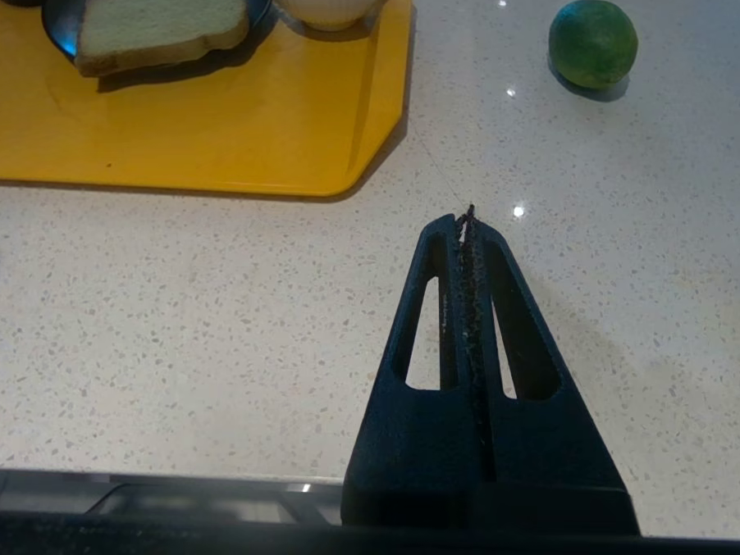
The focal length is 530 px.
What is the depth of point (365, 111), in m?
0.403
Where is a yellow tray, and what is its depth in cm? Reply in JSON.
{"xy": [269, 127], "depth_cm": 42.2}
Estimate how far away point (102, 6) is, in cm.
44.8
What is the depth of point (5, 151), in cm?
40.3
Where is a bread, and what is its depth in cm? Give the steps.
Location: (156, 25)
Endpoints: (78, 37), (246, 14)
Apparent size = sqrt((246 - 78)**2 + (37 - 14)**2) = 170 px
Real size ~ 13.5 cm
Distance = focal length * real size / apparent size = 530 * 13.5 / 170 = 42.1 cm
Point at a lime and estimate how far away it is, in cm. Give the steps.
Location: (593, 43)
Endpoints: (549, 44), (637, 44)
Apparent size = 637 - 549 = 88 px
Real size ~ 6.9 cm
Distance = focal length * real size / apparent size = 530 * 6.9 / 88 = 41.6 cm
